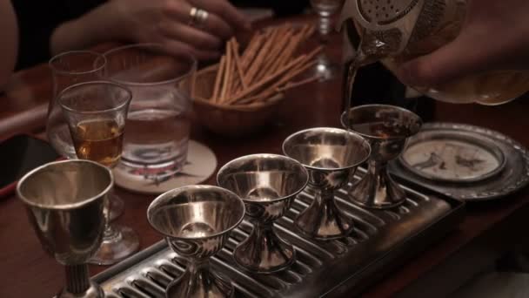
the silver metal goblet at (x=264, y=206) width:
0.060 metres
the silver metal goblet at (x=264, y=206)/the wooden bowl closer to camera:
the silver metal goblet
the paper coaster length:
0.097 metres
